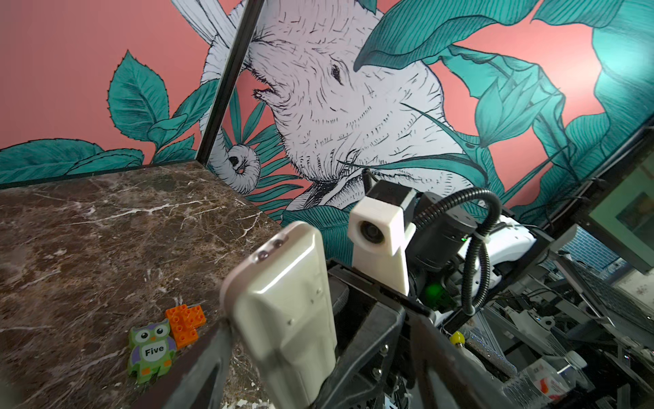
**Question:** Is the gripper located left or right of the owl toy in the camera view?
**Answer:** right

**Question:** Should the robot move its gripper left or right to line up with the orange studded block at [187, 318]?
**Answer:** left

